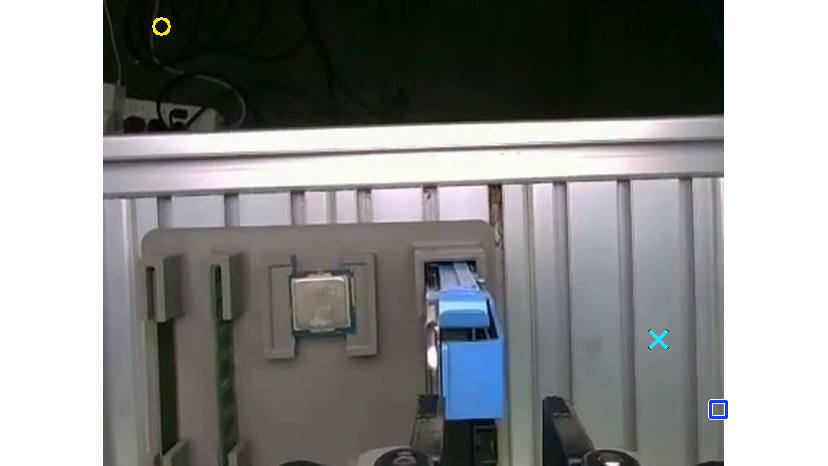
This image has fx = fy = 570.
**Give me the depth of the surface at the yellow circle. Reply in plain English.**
Relative to the camera, the surface at the yellow circle sits at a depth of 1167 millimeters.

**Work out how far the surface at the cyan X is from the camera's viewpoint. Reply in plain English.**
The estimated depth of the surface at the cyan X from the camera is 345 millimeters.

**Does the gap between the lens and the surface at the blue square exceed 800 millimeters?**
no

